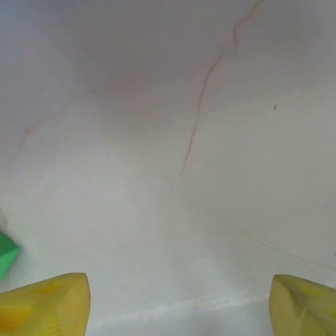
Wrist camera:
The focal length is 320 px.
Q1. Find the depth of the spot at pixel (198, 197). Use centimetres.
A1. 18.7 cm

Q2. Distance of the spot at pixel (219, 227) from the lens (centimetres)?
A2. 18.5 cm

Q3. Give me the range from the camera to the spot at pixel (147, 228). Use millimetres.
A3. 193 mm

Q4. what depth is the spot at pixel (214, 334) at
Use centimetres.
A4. 18.8 cm

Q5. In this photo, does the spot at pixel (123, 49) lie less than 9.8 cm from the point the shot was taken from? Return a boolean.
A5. false

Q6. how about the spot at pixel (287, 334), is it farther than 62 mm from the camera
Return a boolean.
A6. true

